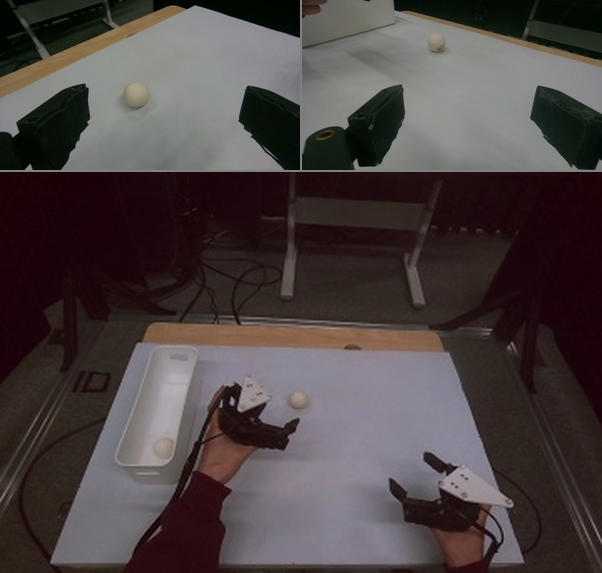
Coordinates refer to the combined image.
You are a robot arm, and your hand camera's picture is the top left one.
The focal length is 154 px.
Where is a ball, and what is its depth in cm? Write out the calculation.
Pixel: (136, 94)
Opposite edges: (136, 81), (136, 108)
Apparent span = 108 − 81 = 27 px
Real span ≈ 3.9 cm
Depth = focal length × real span ÷ apparent span = 154 × 3.9 ÷ 27 = 22.2 cm
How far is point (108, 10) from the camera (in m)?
1.624
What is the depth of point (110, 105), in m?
0.246
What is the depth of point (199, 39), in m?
0.370
